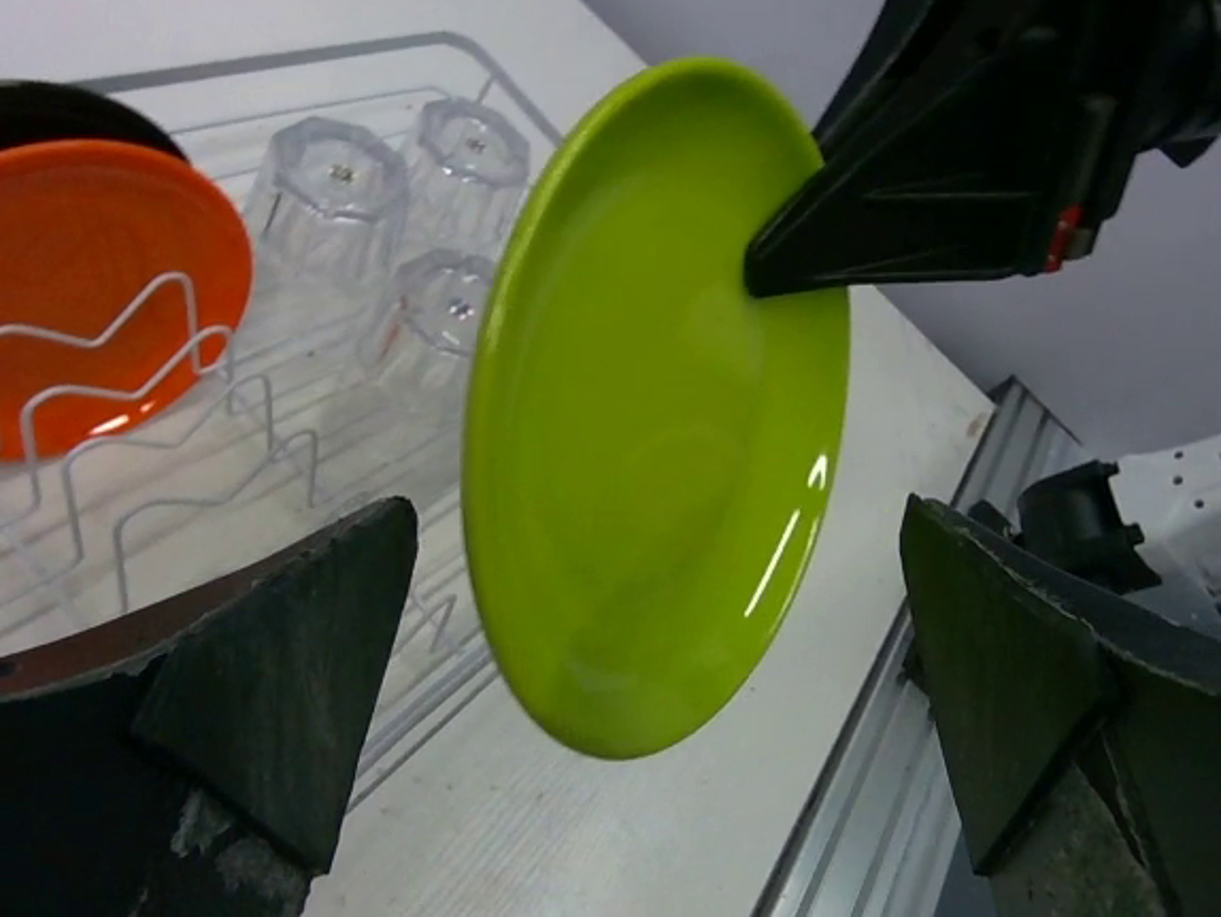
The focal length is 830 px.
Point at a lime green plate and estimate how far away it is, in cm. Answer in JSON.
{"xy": [654, 407], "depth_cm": 19.2}
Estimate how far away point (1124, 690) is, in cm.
7.8
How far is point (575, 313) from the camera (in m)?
0.161
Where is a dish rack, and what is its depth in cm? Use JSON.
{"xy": [277, 443], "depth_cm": 42.1}
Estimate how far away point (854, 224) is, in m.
0.215
